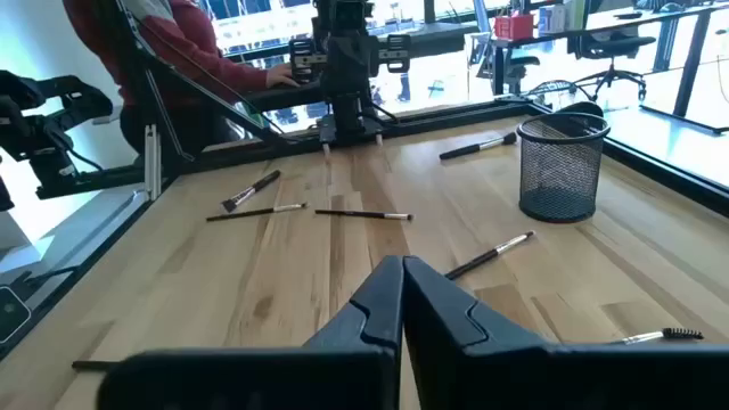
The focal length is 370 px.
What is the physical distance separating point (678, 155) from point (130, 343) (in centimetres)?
289.0

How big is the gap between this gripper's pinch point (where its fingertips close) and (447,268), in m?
0.272

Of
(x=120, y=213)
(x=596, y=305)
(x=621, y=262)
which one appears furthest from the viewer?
(x=120, y=213)

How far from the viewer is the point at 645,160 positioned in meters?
0.475

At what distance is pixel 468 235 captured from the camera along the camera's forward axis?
1.359ft

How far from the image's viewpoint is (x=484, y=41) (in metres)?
2.695

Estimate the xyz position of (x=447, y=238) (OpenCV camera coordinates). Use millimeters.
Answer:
(83, 36, 414)

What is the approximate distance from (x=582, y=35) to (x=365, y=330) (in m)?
2.710

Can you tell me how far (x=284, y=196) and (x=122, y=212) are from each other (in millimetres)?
276

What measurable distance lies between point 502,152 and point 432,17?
1121 millimetres

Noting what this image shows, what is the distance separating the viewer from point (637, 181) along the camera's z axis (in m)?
0.457

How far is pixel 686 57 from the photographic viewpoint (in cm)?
260.9

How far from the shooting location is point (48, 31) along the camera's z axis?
2.580m

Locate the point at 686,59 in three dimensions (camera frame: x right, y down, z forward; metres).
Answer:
(2.220, -1.038, 2.605)

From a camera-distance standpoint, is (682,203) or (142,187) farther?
(142,187)

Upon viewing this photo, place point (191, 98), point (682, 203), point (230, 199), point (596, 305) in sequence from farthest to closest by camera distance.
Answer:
point (191, 98) > point (230, 199) > point (682, 203) > point (596, 305)

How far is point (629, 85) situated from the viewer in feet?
10.951

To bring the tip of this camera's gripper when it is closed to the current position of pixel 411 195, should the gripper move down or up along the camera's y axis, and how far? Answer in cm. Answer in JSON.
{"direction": "up", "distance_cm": 3.4}

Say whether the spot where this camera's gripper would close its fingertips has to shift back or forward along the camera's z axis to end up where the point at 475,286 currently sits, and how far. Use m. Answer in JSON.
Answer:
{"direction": "forward", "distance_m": 0.231}

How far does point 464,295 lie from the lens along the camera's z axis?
0.257 feet

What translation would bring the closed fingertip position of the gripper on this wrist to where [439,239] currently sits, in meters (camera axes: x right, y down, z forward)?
(0.064, 0.019, 0.305)

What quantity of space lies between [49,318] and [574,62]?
3.879m

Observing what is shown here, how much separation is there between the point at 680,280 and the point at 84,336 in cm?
54.6

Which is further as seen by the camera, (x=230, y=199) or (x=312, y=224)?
(x=230, y=199)

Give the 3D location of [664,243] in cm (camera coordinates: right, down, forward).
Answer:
(27.9, 3.5, 35.1)

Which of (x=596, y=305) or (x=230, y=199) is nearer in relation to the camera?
(x=596, y=305)

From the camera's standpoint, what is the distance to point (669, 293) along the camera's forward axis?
0.980 ft
